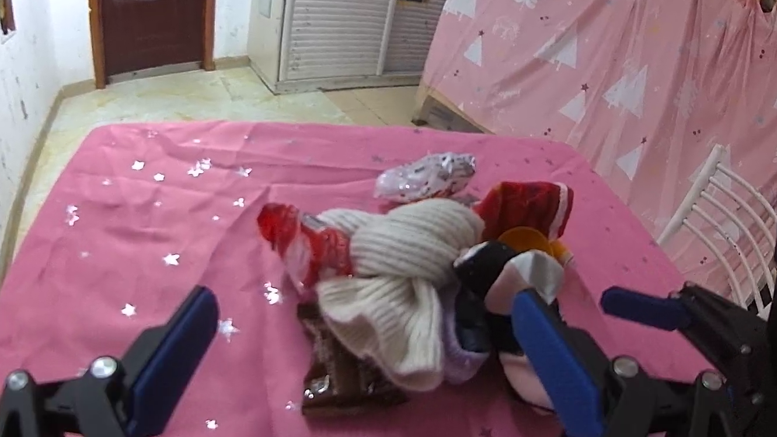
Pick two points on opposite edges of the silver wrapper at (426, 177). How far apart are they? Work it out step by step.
Physical size ≈ 7.4 cm
Opposite edges: (375, 183), (474, 172)
Size in pixels = √((474 - 375)² + (183 - 172)²) = 100 px
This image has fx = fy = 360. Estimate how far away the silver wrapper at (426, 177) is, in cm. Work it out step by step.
Depth = focal length × physical size / size in pixels = 360 × 7.4 / 100 = 26.6 cm
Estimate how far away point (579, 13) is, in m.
1.226
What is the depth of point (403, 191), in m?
0.254
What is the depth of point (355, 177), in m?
0.293
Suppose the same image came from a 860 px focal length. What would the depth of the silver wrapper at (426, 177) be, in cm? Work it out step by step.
Depth = focal length × physical size / size in pixels = 860 × 7.4 / 100 = 63.6 cm
